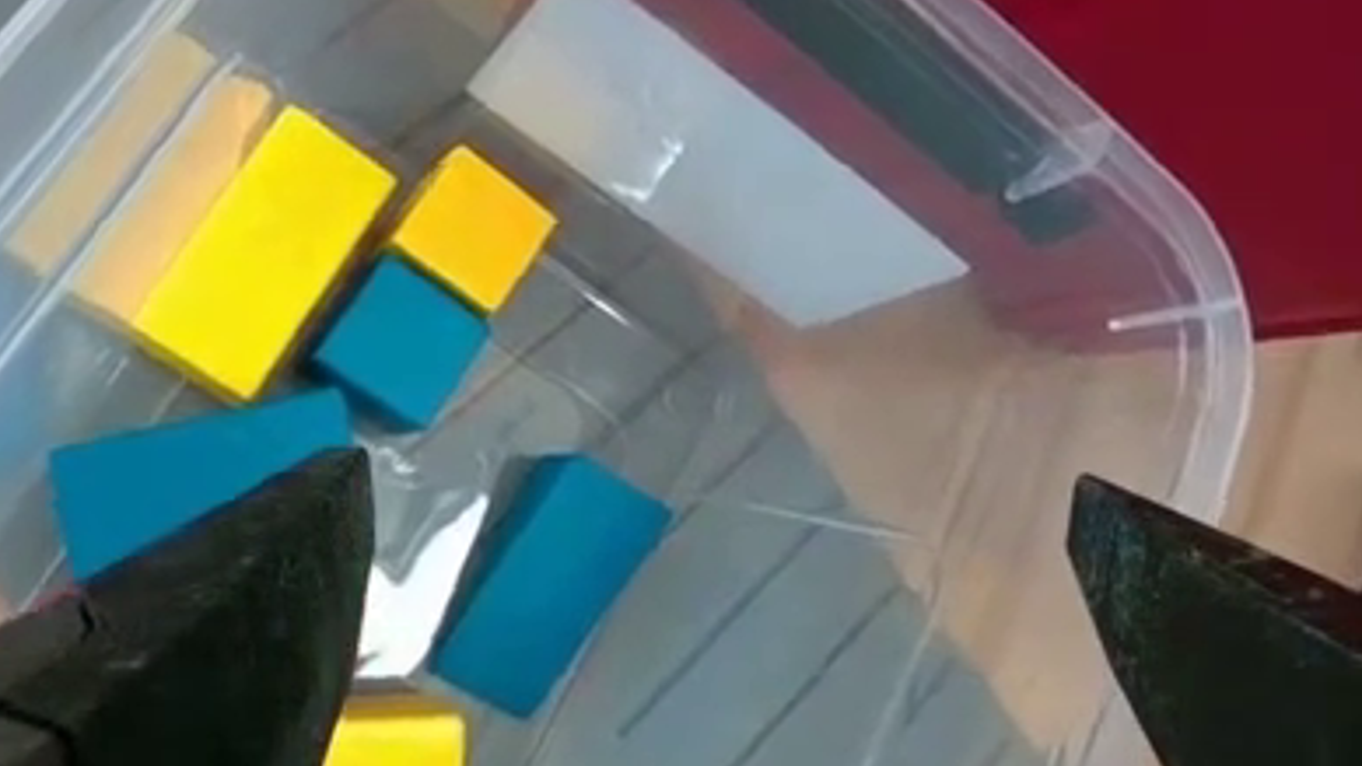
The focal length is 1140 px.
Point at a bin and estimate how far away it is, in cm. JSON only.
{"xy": [873, 309], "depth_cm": 28.5}
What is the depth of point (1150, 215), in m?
0.212
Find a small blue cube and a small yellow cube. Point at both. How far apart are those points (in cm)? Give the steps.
Small blue cube: at (407, 337), depth ~ 27.2 cm
Small yellow cube: at (470, 236), depth ~ 28.4 cm
Gap in the image plane ~ 2.8 cm
Depth gap = 28.4 - 27.2 = 1.2 cm
Straight-line distance = sqrt(gap in the image plane**2 + depth gap**2) = sqrt(2.8**2 + 1.2**2) = 3.0 cm
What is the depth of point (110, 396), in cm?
26.9
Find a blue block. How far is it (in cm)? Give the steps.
Location: (579, 533)
Opposite edges: (478, 693), (613, 476)
Size in the image = sqrt((613 - 478)**2 + (693 - 476)**2) = 256 px
Real size ~ 6.5 cm
Depth = focal length * real size / size in the image = 1140 * 6.5 / 256 = 28.9 cm
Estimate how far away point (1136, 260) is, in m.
0.221
